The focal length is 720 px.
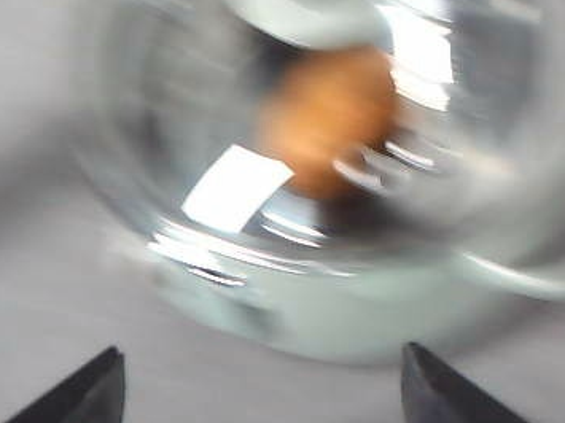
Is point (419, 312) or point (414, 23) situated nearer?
point (419, 312)

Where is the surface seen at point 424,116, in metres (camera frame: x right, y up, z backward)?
(0.084, 0.056, -0.426)

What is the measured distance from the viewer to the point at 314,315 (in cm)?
32.0

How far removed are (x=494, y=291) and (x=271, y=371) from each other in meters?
0.141

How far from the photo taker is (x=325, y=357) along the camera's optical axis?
0.367 metres

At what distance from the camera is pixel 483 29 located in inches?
15.58

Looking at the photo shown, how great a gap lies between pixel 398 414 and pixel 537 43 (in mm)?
202

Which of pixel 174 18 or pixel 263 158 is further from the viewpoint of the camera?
pixel 263 158

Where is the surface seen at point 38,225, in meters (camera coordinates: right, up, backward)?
(-0.162, -0.009, -0.475)

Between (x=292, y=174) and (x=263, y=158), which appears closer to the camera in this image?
(x=292, y=174)

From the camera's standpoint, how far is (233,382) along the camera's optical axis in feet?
1.338

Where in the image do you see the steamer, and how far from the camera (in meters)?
(342, 135), 0.352 meters

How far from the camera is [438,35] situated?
42.3 cm

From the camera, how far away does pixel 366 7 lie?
0.296m

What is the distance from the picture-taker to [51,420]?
9.6 centimetres

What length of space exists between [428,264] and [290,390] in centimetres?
14.9

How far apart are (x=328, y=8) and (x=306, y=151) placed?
85 millimetres

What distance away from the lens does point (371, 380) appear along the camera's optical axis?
39.7cm
